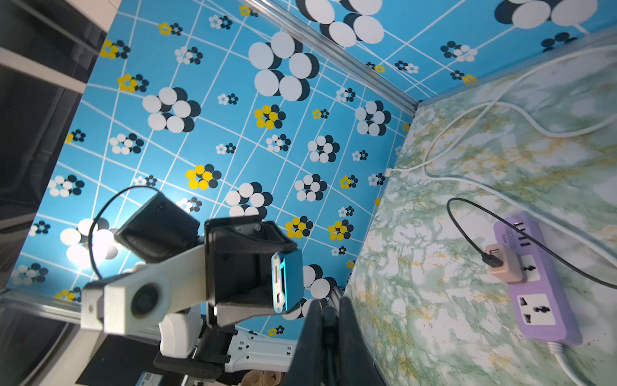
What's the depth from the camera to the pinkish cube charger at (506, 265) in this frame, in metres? Looks like 0.295 m.
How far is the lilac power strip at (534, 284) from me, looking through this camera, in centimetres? The camera is 29.1 cm from the lilac power strip at (534, 284).
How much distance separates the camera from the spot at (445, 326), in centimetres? Estimated at 39.8 cm.
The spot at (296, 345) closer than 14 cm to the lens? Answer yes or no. Yes.
